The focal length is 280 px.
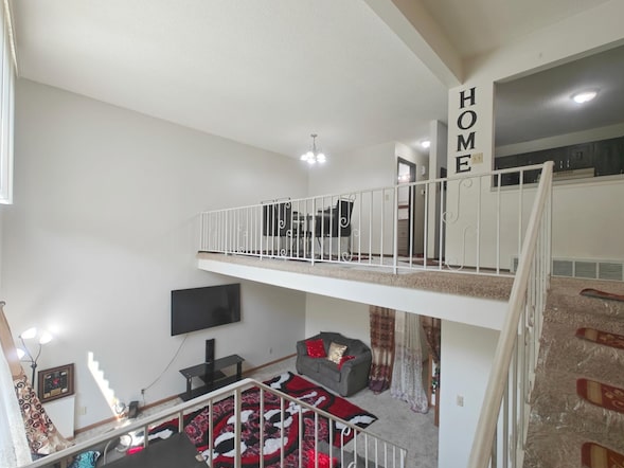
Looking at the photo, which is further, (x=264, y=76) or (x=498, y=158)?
(x=498, y=158)

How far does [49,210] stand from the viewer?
358 centimetres

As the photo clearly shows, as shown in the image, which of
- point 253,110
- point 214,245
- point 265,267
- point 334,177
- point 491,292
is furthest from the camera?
point 334,177

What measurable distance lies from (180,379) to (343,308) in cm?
335

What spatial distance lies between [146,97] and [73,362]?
3.68 m

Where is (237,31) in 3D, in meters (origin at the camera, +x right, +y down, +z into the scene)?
(-0.66, -1.82, 2.53)

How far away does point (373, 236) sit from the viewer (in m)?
5.75

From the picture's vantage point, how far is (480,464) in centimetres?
65

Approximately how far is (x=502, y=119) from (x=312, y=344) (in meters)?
5.10

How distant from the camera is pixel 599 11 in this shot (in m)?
2.25

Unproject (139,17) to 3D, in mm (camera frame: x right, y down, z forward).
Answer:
(-1460, -1831, 2397)

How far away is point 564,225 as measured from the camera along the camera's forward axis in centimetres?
253

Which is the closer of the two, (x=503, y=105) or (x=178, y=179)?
(x=503, y=105)

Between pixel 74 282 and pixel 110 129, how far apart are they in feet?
7.15

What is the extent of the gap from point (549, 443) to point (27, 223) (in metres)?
5.04

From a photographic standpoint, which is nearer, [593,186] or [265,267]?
[593,186]

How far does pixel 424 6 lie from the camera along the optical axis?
231 centimetres

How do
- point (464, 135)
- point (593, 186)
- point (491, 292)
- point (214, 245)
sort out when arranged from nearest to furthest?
point (491, 292)
point (593, 186)
point (464, 135)
point (214, 245)

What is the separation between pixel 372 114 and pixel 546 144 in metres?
3.19

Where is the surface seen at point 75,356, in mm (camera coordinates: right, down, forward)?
(-3156, 1639, 3737)

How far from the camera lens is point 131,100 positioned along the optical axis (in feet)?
12.8

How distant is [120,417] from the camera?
4.02 metres

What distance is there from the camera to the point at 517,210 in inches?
106
